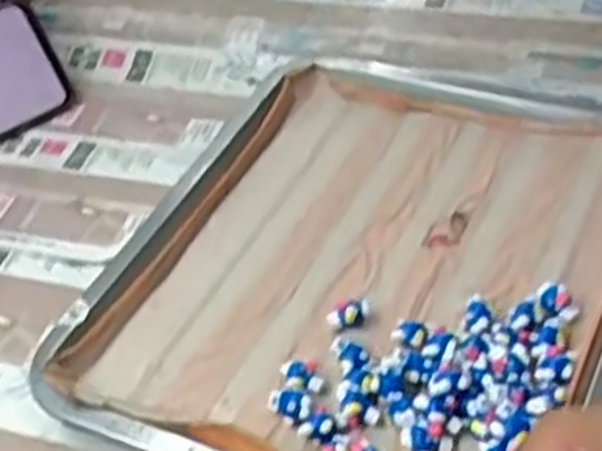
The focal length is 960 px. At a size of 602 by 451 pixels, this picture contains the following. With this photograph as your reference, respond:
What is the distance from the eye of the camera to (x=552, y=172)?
0.547m

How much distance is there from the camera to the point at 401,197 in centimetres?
56.1

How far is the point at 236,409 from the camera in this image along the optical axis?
0.460 metres

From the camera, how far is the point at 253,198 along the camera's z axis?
0.566 meters

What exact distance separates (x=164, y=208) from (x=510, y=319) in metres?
0.214

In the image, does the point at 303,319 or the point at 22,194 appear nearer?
the point at 303,319

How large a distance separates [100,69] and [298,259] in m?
0.229

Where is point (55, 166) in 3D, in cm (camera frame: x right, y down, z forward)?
(-15.4, -3.7, 60.6)

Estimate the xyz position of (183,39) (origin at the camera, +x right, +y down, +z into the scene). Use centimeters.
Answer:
(-8.1, -12.7, 66.9)

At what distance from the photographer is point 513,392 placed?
0.435 metres

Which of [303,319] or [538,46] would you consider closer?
[303,319]

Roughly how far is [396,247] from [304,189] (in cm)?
7.7

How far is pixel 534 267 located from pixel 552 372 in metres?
0.077

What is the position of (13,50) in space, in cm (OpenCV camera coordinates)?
(-18.6, -11.3, 62.8)

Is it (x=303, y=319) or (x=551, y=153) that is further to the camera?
(x=551, y=153)

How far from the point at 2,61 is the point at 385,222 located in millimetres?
273

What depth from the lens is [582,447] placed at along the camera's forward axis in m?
0.293

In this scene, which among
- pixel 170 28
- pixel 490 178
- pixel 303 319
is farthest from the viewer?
pixel 170 28

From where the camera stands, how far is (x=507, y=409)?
0.426 metres

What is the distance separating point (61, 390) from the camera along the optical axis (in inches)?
17.57

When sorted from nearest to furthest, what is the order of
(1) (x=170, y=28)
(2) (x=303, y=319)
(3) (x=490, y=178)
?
1. (2) (x=303, y=319)
2. (3) (x=490, y=178)
3. (1) (x=170, y=28)

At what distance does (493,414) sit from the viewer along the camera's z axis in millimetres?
424

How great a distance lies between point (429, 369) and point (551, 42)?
253mm
